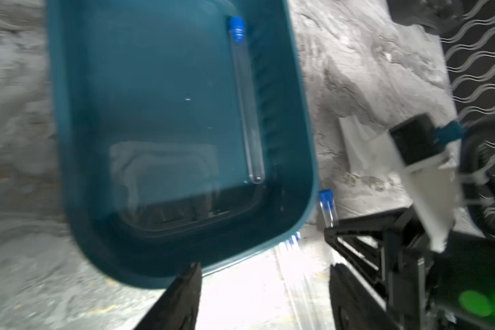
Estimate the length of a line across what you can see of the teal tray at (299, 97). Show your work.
True size ≈ 16.4 cm
Edge pixels: (55, 126), (306, 103)
Apparent size = sqrt((306 - 55)^2 + (126 - 103)^2) = 252 px
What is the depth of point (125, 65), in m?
0.181
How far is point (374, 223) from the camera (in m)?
0.216
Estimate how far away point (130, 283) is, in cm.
11.3
